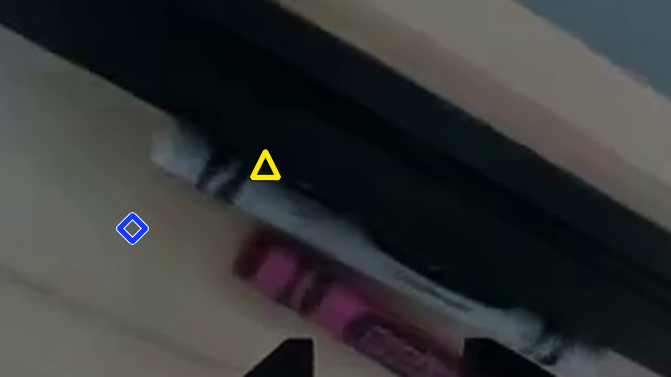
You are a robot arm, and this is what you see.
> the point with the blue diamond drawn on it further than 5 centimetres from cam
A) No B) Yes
B) Yes
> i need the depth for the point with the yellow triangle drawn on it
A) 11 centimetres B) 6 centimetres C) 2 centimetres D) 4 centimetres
A) 11 centimetres
